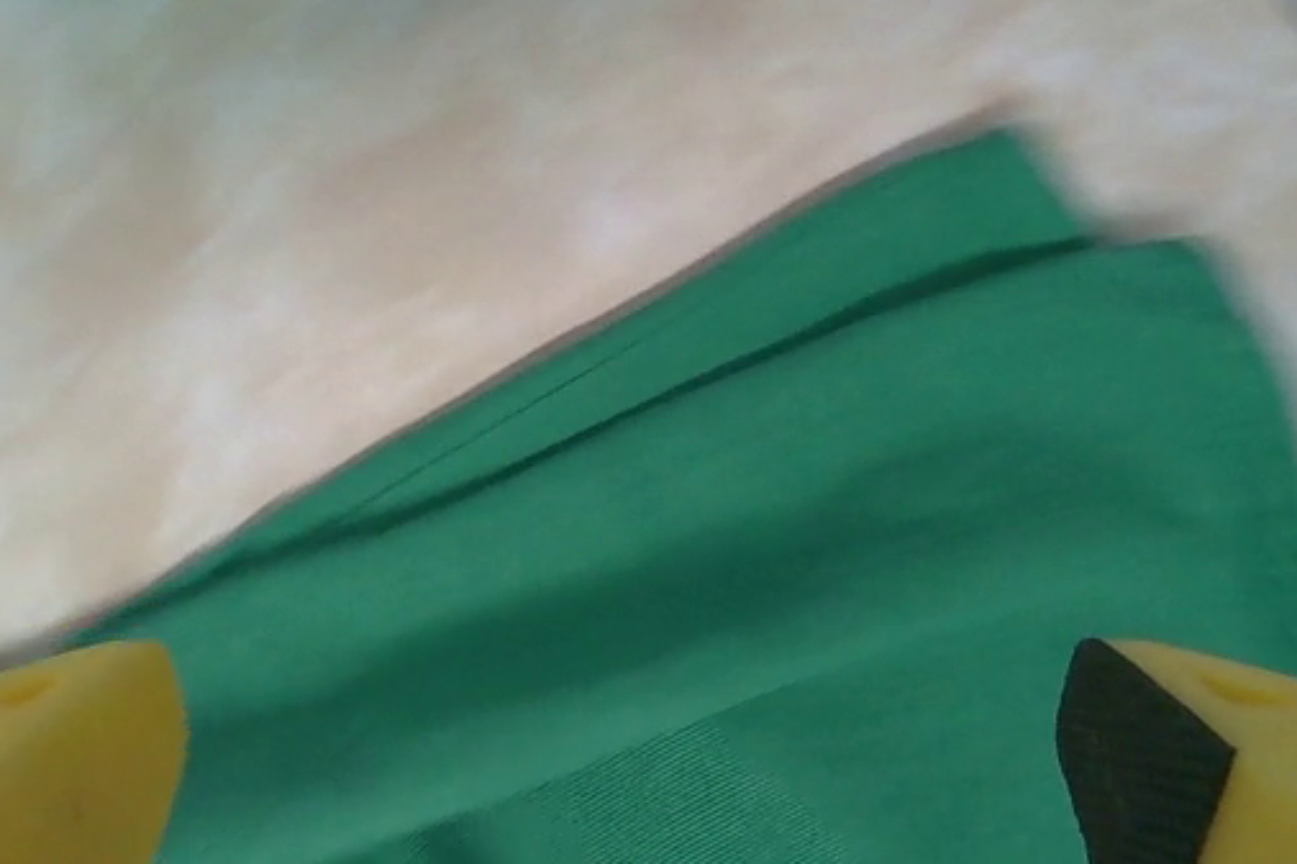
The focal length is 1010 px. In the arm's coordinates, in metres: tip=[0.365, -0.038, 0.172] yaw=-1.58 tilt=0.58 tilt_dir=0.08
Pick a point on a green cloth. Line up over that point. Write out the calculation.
Green cloth: at (701, 621)
Where the gripper would land: (662, 534)
Gap right in the picture ≈ 0.009 m
Gap up in the picture ≈ -0.021 m
Picture right, in the arm's axes = (cos(yaw), sin(yaw)) = (cos(-1.58), sin(-1.58)) = (-0.009, -1.000)
Picture up, in the arm's axes = (-sin(yaw), cos(yaw)) = (1.000, -0.009)
Move = gap right * picture right + gap up * picture up = 0.009 * (-0.009, -1.000) + (-0.021) * (1.000, -0.009) = (-0.021, -0.009) m
Target = tip + move = (0.365, -0.038) + (-0.021, -0.009) = (0.344, -0.047) m
Distance to move = sqrt((-0.021)^2 + (-0.009)^2) = 0.023 m
Lined up to begin with (within 0.02 m)? 0.023 >= 0.02, so no
